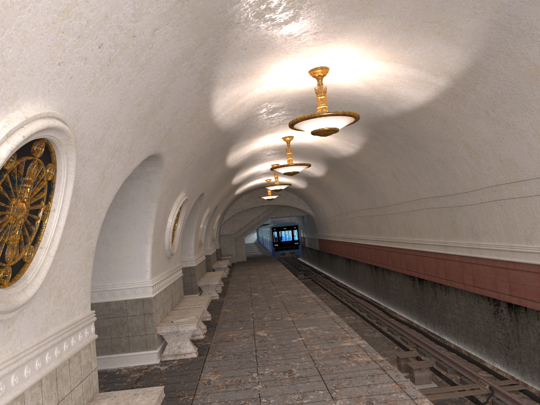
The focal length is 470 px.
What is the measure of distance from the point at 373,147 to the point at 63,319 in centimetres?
820

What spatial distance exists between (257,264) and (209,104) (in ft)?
62.0

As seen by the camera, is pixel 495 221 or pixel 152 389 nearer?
pixel 152 389

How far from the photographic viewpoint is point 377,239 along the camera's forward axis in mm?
14622

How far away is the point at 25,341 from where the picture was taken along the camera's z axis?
9.85 feet

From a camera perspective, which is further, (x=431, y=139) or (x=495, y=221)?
(x=431, y=139)

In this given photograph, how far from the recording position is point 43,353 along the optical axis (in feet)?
10.6

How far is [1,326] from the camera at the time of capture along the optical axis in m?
2.71

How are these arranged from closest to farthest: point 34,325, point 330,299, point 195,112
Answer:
1. point 34,325
2. point 195,112
3. point 330,299

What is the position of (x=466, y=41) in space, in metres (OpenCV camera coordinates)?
(2.17, -1.78, 5.16)

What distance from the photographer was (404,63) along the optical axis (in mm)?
6184

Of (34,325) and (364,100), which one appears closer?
(34,325)

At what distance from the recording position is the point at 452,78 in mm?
6070

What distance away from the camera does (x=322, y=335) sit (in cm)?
772

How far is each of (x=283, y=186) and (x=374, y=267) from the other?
13.4ft

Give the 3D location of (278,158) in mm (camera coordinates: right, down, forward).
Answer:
(260, -1402, 14885)

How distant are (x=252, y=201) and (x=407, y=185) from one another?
15616mm

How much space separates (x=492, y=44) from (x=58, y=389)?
17.2ft

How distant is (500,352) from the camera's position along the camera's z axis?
26.7 ft

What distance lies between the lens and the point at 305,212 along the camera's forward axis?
28.3 m

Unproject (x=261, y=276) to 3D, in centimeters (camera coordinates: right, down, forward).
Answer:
(-34, 286, 1821)

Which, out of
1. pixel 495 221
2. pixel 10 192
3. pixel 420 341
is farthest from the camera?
pixel 420 341

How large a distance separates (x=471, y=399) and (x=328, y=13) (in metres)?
6.15
